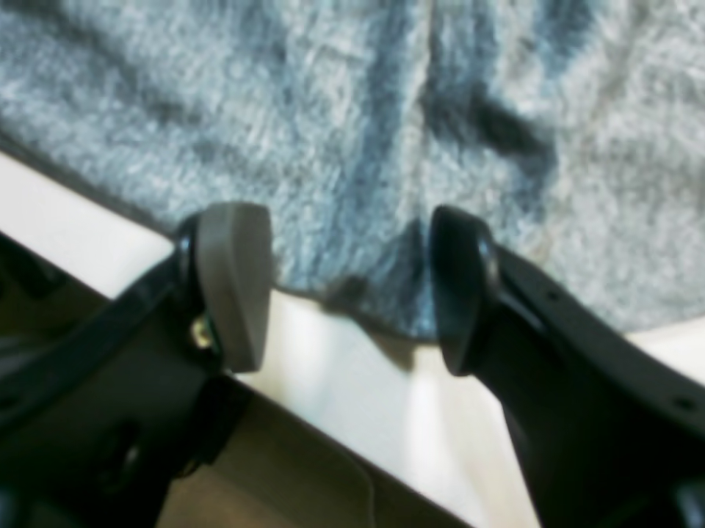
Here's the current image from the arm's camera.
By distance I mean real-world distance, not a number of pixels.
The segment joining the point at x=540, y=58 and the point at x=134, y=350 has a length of 14.1 cm.
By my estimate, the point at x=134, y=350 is 6.7 cm from the camera.
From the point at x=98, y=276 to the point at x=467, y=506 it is 14.3 cm.
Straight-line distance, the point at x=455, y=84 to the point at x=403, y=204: 4.4 cm.
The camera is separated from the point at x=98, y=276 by 13.5 cm.
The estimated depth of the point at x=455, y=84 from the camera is 13.0 cm.
